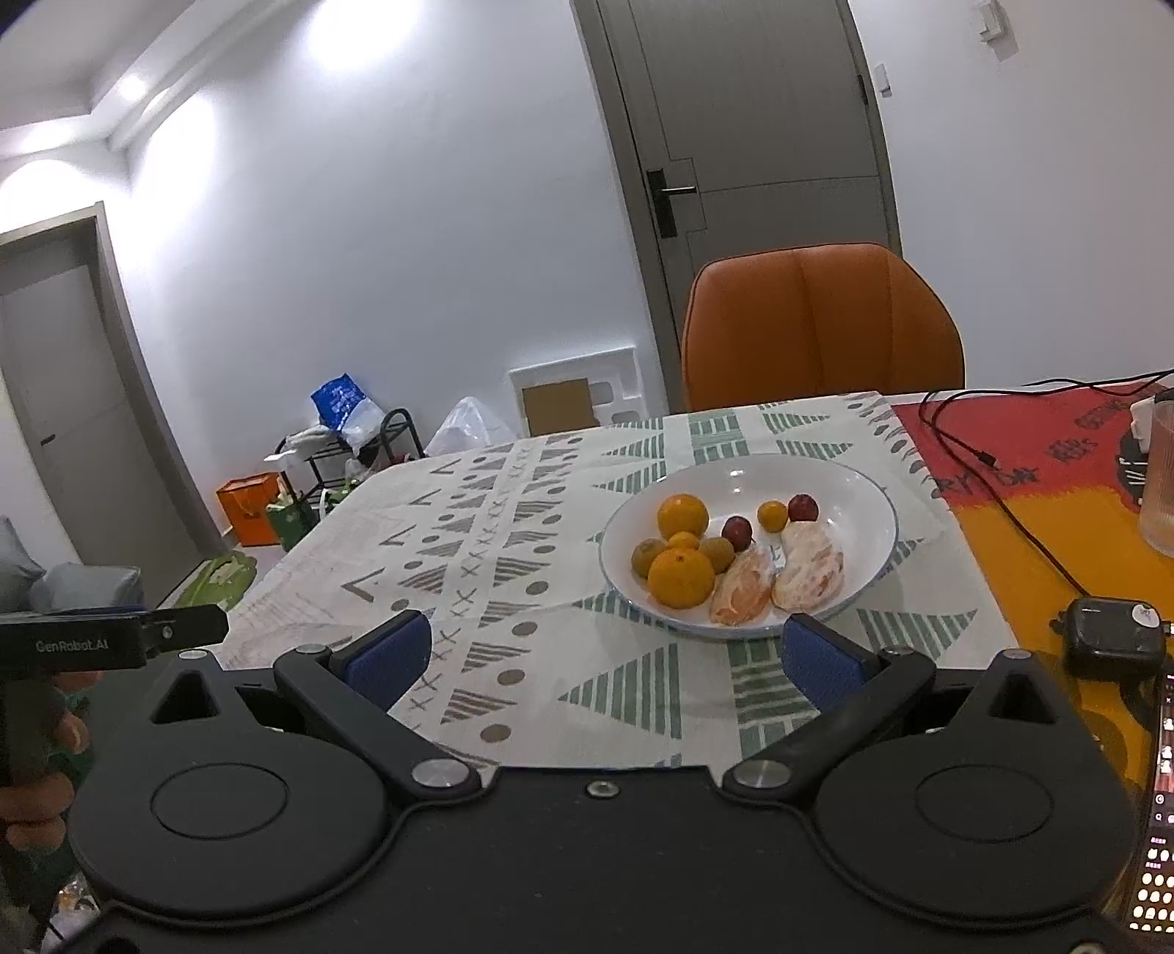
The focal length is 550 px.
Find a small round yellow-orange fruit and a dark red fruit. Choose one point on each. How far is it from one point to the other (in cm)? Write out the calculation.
Small round yellow-orange fruit: pixel (682, 577), depth ≈ 34.5 cm
Dark red fruit: pixel (735, 531), depth ≈ 38.7 cm
Offset across the image ≈ 5.1 cm
Depth offset = 38.7 − 34.5 = 4.2 cm
Distance = √(offset across the image² + depth offset²) = √(5.1² + 4.2²) = 6.6 cm
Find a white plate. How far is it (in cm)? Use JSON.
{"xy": [858, 514], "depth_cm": 36.4}
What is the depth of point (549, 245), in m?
1.718
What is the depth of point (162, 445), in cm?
211.4
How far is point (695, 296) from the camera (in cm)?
82.3
